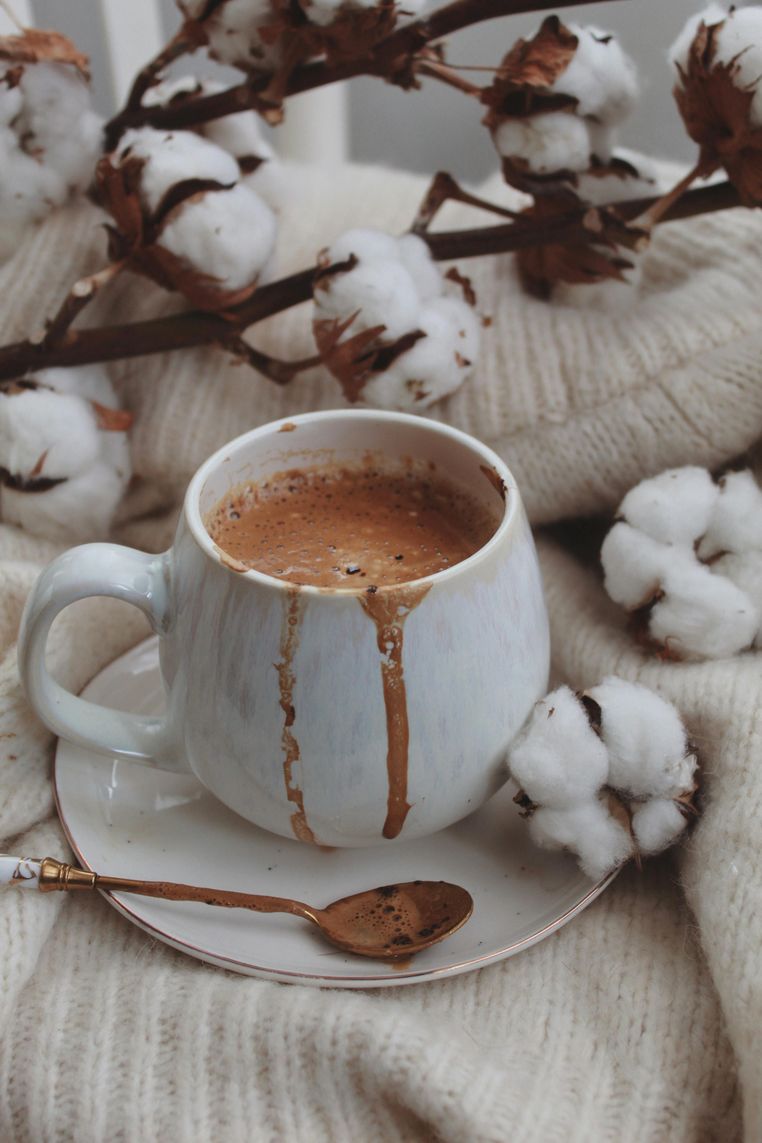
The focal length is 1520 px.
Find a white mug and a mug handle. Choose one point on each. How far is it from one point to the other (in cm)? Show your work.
White mug: at (320, 652), depth ~ 34.6 cm
Mug handle: at (34, 638), depth ~ 37.3 cm
Difference across the image ~ 7.1 cm
Depth difference = 37.3 - 34.6 = 2.7 cm
Straight-line distance = sqrt(difference across the image**2 + depth difference**2) = sqrt(7.1**2 + 2.7**2) = 7.6 cm
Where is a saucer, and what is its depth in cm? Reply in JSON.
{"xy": [278, 865], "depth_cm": 38.9}
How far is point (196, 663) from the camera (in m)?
0.364
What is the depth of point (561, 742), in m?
0.369
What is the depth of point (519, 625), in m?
0.368
